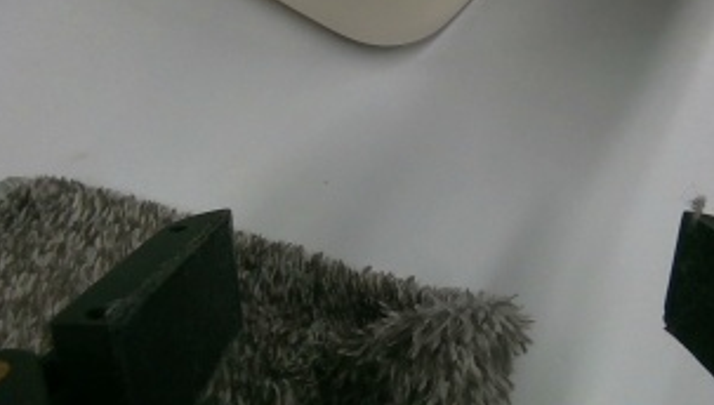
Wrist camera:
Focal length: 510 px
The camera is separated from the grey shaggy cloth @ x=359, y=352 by 12 centimetres.
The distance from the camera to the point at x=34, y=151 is 18 centimetres.
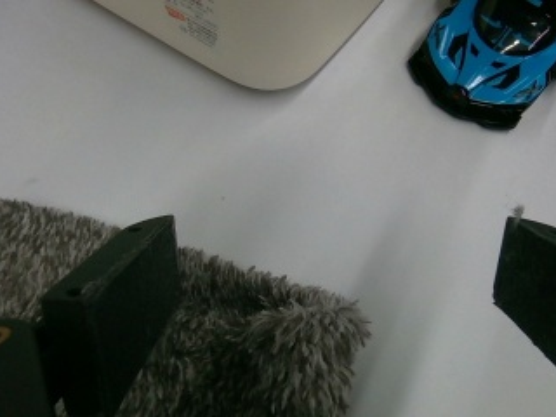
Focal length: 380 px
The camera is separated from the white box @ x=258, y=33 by 15 centimetres.
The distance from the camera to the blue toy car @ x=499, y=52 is 19 centimetres.
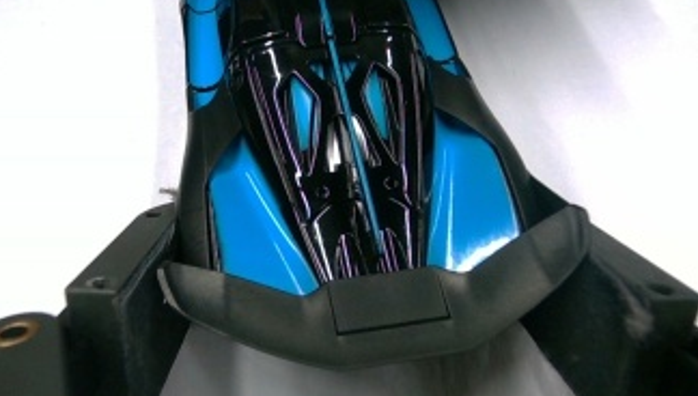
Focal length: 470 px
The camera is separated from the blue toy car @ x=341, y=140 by 8 centimetres.
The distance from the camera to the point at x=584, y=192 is 12 centimetres.
